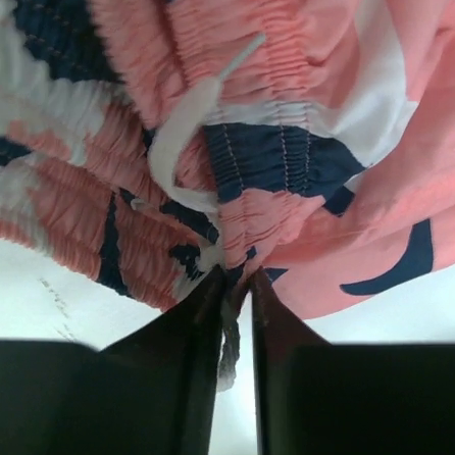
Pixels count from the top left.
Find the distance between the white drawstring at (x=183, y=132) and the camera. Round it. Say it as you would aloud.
Ten centimetres
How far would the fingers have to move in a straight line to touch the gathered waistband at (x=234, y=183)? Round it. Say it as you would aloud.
Five centimetres
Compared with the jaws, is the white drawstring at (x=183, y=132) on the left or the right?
Left
